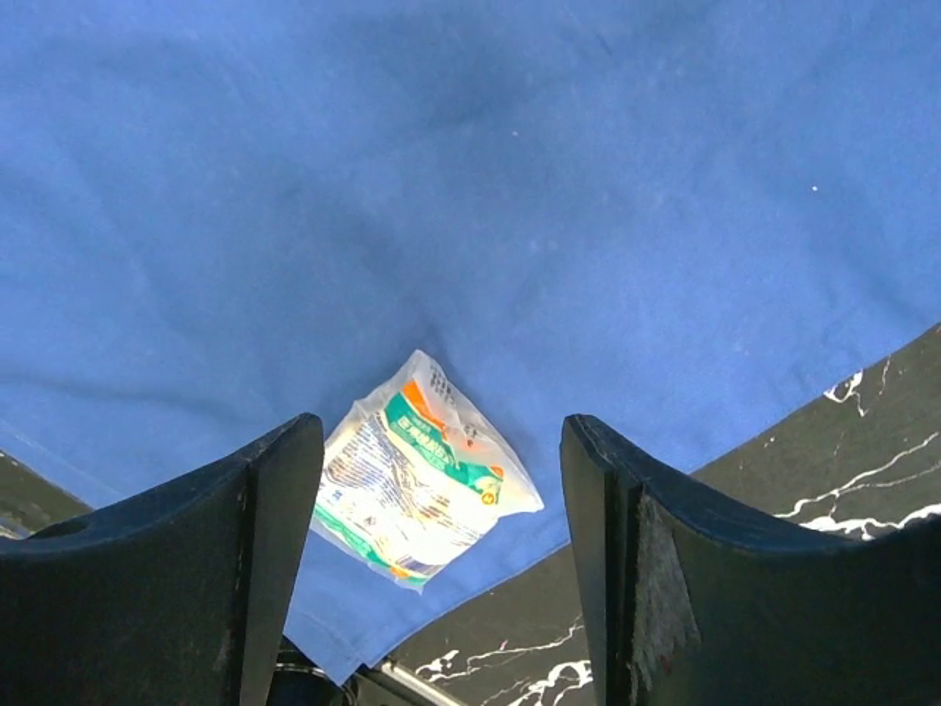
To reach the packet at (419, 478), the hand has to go left.
